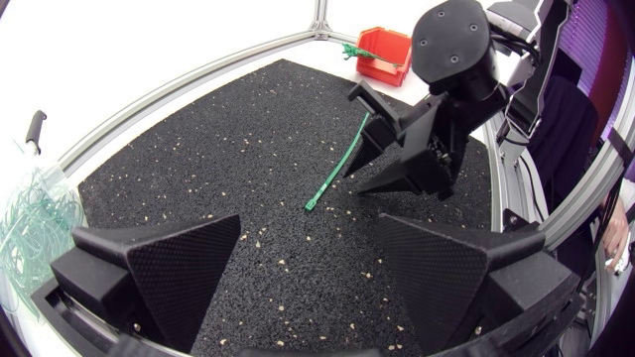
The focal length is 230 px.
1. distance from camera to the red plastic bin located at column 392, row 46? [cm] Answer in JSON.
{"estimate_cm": 63.7}
